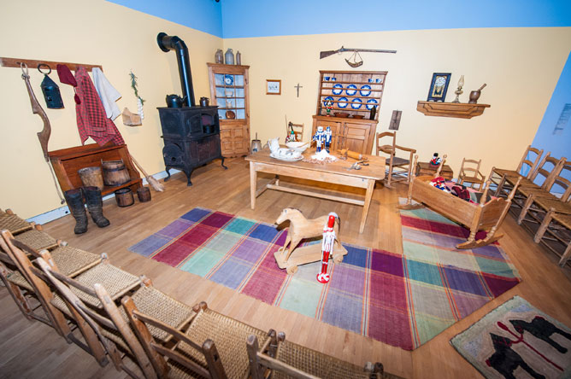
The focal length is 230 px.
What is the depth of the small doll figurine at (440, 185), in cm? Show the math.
Edges: (430, 182), (450, 191)
Real size: about 31.7 cm
Size in pixels = sqrt((450 - 430)^2 + (191 - 182)^2) = 22 px
Depth = focal length * real size / size in pixels = 230 * 31.7 / 22 = 331.4 cm
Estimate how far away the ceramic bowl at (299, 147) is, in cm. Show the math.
Edges: (285, 144), (309, 146)
Real size: about 36.9 cm
Size in pixels = sqrt((309 - 285)^2 + (146 - 144)^2) = 24 px
Depth = focal length * real size / size in pixels = 230 * 36.9 / 24 = 353.6 cm
